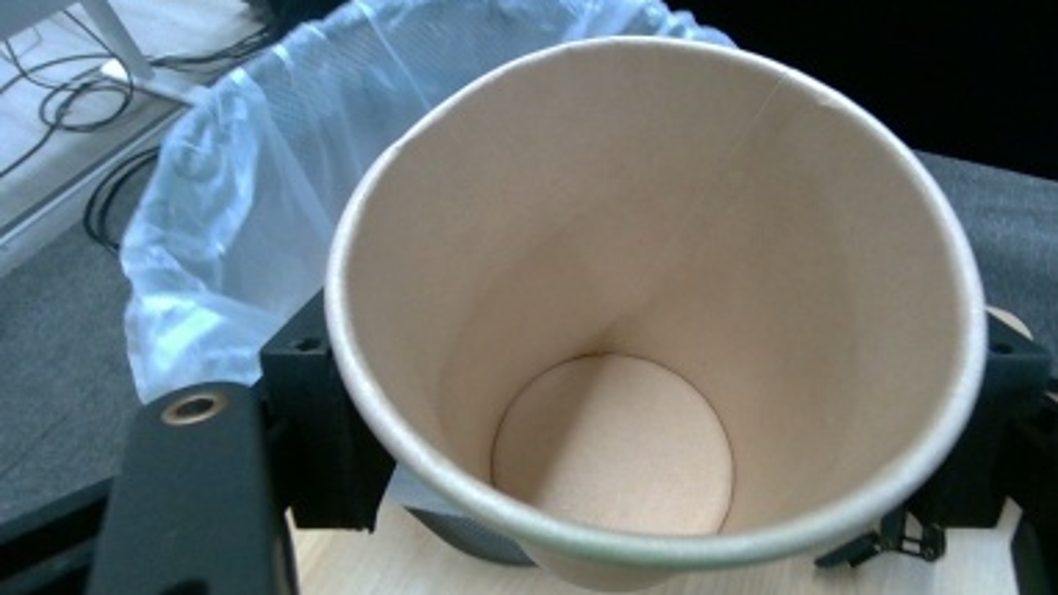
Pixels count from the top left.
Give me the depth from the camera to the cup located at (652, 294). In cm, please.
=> Around 14.5 cm.
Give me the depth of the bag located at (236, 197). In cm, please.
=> Around 23.9 cm.
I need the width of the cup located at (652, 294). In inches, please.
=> Something like 3.1 in.
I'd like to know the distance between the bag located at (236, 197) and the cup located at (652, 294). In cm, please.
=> Best guess: 18.7 cm.
